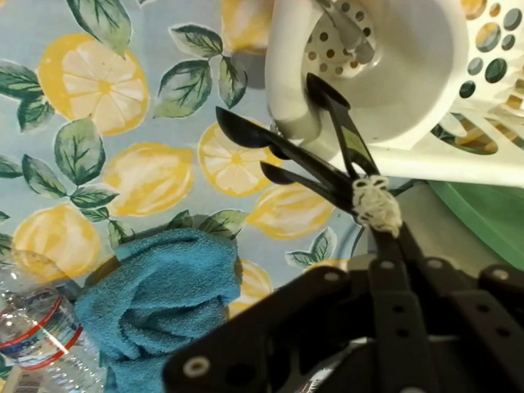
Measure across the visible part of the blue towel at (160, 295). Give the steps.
True size ≈ 16.0 cm
Edge pixels: (106, 358), (213, 235)
Size in pixels = sqrt((213 - 106)^2 + (358 - 235)^2) = 163 px
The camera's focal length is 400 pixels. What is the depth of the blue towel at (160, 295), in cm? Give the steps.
Depth = focal length * true size / size in pixels = 400 * 16.0 / 163 = 39.3 cm
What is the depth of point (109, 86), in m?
0.306
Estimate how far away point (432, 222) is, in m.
0.361
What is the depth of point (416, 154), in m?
0.275
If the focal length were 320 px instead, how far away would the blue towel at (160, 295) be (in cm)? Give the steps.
Depth = focal length * true size / size in pixels = 320 * 16.0 / 163 = 31.4 cm
